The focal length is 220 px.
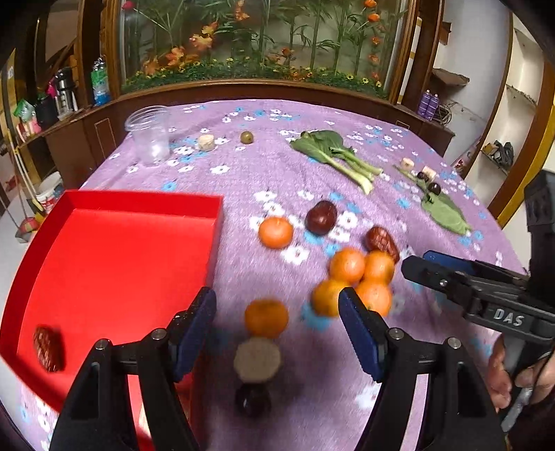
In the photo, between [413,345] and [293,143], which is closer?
[413,345]

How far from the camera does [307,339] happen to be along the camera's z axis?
0.15 meters

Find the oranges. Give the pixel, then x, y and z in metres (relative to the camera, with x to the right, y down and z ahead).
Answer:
(352, 278), at (0.064, 0.045, 0.172)

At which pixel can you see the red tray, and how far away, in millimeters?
(114, 256), 173 millimeters

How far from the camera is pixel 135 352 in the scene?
61 mm

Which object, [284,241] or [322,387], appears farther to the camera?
[284,241]

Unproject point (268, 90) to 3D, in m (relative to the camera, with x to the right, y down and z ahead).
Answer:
(-0.052, -0.767, 1.047)

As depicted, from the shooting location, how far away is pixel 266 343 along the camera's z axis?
129 mm

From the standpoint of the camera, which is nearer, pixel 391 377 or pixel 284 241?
pixel 391 377

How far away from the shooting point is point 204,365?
0.13 metres

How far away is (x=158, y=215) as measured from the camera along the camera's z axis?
21.8 cm

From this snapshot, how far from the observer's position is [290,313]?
168 millimetres

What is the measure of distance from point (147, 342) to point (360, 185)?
12.51 inches

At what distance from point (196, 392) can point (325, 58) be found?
1.50 metres

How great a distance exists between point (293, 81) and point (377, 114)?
61.1 centimetres

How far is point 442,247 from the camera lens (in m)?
0.24

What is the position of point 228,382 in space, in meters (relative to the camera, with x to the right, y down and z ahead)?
(-0.036, 0.113, 0.123)

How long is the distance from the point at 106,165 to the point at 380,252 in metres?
0.44

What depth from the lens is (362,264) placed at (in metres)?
0.18
